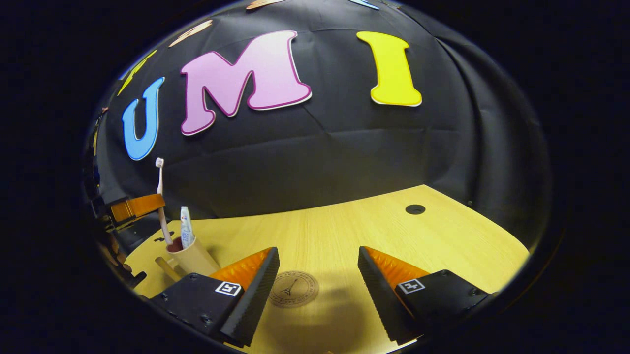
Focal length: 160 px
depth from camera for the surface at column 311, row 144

15.1 inches

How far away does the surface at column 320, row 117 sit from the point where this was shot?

13.8 inches

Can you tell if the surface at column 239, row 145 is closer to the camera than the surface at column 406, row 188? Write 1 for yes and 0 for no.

1

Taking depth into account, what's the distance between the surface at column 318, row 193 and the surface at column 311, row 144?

6.7 inches

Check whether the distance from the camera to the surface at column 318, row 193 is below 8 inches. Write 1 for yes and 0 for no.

0

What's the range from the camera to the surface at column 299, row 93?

12.4 inches

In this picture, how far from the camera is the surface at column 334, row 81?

12.1 inches

